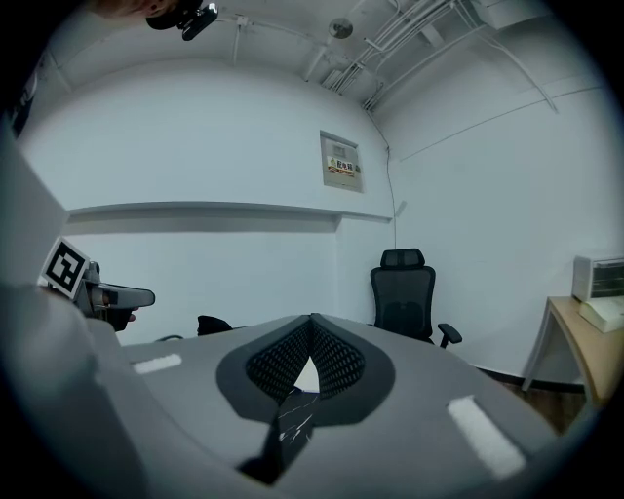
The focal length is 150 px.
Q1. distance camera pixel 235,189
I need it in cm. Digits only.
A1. 78.4

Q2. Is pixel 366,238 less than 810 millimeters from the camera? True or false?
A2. false

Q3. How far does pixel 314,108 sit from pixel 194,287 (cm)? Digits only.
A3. 175.4

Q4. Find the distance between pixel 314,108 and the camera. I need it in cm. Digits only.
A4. 108.6

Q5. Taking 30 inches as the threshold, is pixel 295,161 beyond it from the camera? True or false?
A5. true

